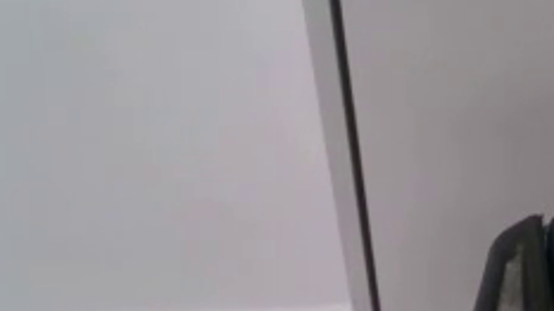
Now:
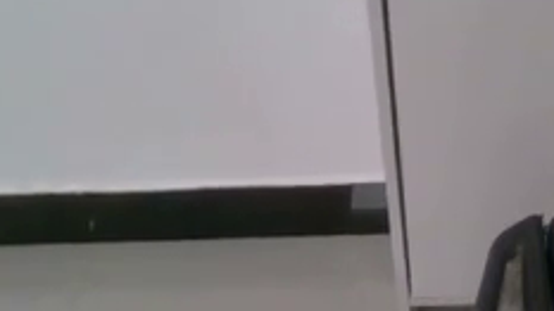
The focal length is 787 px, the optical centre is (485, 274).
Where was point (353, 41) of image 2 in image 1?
[327, 161]
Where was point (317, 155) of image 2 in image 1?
[288, 286]
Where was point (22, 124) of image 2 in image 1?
out of view
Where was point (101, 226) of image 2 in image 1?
out of view
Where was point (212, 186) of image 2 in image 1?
out of view
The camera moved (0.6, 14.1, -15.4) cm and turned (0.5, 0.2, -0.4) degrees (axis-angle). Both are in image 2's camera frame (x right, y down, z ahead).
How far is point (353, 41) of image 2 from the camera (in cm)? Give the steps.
Match in image 1: (327, 161)
Lens distortion: small
Without the rotation = (327, 161) rotated by (-0.5, -0.2, 0.4) degrees = (325, 167)
Shift in y = 167 - 41 = 126 px
Pixels from centre = 167 - 274 = -107 px
Depth = (focal length · move down - pixels from centre · move ahead) / shift = (787 · 14.1 - (-107) · (-15.4)) / 126 = (11096.7 - 1647.8) / 126 = 9448.9 / 126 = 75.0 cm
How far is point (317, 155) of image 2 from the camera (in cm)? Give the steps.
Match in image 1: (288, 286)
Lens distortion: small
Without the rotation = (288, 286) rotated by (-0.5, -0.2, 0.4) degrees = (285, 291)
Shift in y = 291 - 155 = 136 px
Pixels from centre = 291 - 274 = 17 px
Depth = (focal length · move down - pixels from centre · move ahead) / shift = (787 · 14.1 - 17 · (-15.4)) / 136 = (11096.7 - (-261.8)) / 136 = 11358.5 / 136 = 83.5 cm
